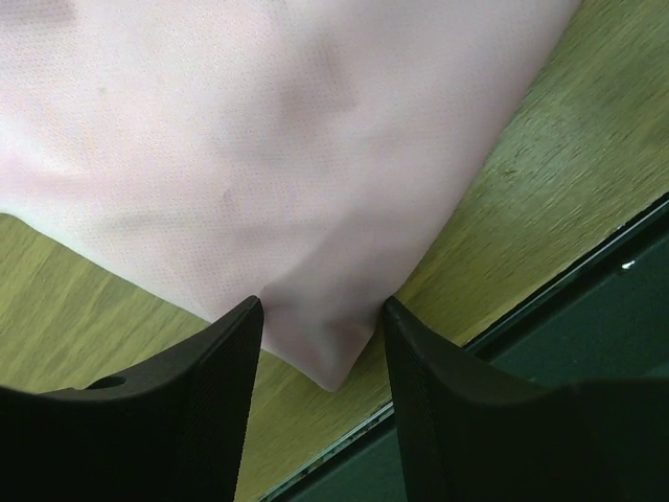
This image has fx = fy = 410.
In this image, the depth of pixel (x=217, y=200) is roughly 150 millimetres.
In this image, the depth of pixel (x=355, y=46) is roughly 131 millimetres.
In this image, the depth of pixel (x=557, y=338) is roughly 148 millimetres.
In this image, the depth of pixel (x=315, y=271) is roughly 153 millimetres.
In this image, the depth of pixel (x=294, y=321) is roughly 159 millimetres.
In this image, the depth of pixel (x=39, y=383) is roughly 184 millimetres.
